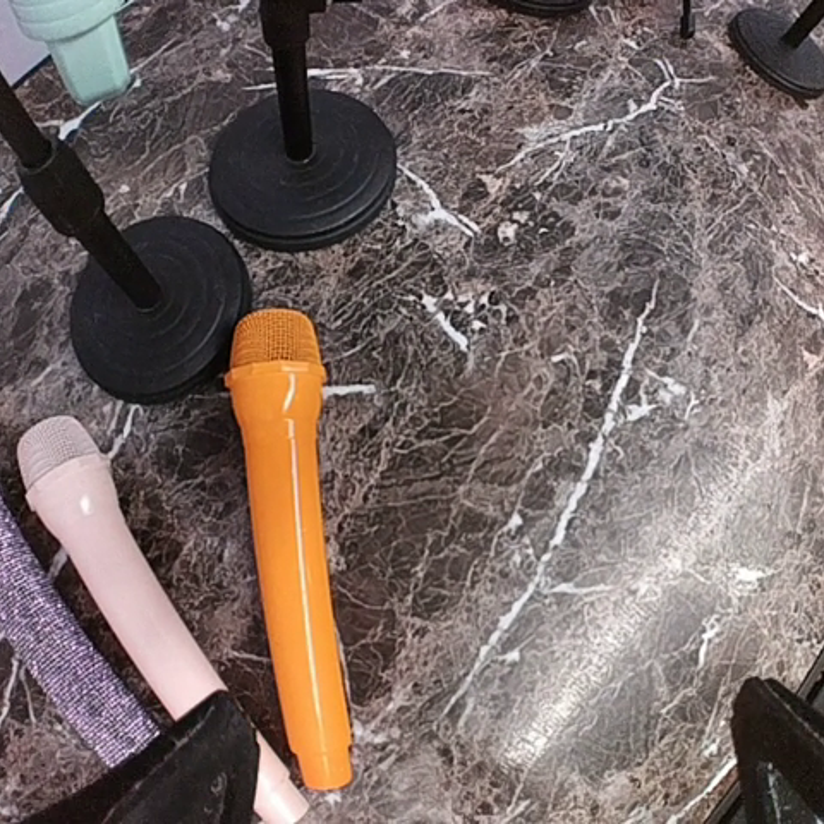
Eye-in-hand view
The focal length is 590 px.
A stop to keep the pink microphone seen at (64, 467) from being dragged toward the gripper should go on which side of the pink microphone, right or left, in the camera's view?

right

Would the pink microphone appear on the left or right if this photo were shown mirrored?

right

